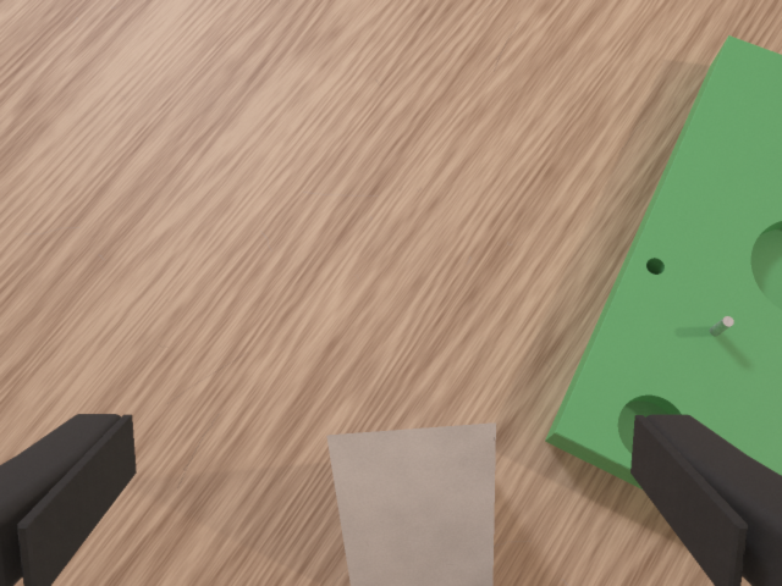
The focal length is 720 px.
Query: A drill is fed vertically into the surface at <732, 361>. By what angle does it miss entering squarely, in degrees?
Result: 0
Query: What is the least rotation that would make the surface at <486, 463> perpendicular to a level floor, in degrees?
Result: 37
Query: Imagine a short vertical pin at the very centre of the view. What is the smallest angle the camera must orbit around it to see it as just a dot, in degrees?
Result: 20
